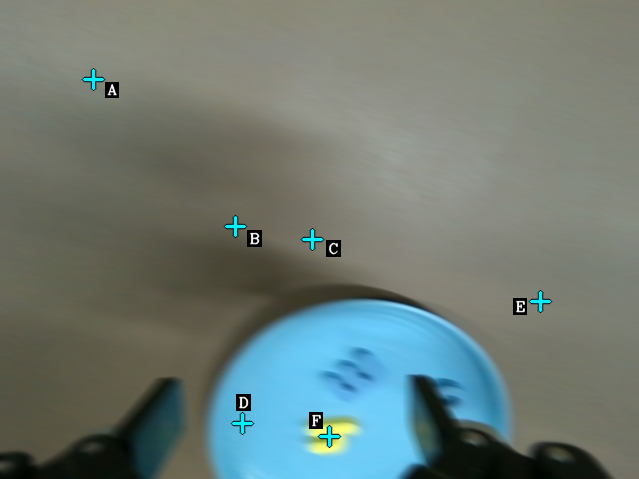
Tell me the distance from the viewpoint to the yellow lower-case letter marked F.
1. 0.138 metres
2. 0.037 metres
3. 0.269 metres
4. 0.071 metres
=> 3. 0.269 metres
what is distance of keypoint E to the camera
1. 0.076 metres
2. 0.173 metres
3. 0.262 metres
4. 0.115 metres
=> 3. 0.262 metres
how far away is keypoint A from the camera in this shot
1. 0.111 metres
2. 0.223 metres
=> 2. 0.223 metres
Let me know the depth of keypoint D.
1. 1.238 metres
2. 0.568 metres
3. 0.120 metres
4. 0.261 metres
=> 4. 0.261 metres
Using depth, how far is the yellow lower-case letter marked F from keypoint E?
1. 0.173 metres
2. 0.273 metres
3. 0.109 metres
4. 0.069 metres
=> 1. 0.173 metres
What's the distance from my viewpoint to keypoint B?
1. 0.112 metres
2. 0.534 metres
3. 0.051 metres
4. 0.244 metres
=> 4. 0.244 metres
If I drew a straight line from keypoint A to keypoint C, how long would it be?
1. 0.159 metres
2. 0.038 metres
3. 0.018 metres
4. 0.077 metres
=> 1. 0.159 metres
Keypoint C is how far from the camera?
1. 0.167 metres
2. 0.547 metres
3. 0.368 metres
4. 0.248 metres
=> 4. 0.248 metres
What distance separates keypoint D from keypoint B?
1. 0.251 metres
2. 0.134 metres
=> 2. 0.134 metres
